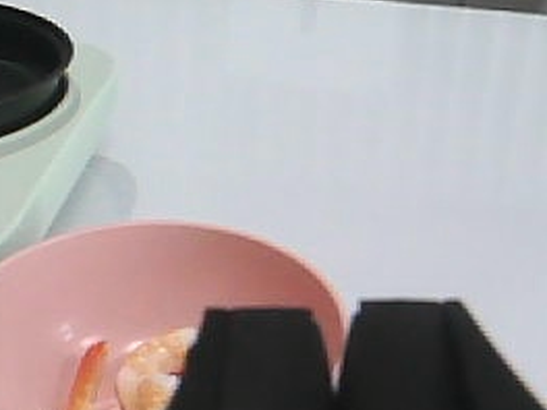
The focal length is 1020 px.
**Question:** Between the surface at (253, 280) and the surface at (131, 15), which is at greater depth? Answer in JSON.
**Answer:** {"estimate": "surface at (131, 15)"}

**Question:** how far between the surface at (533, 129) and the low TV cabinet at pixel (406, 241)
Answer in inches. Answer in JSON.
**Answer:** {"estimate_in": null}

**Question:** Can you see a pink bowl? Answer in JSON.
**Answer:** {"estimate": true}

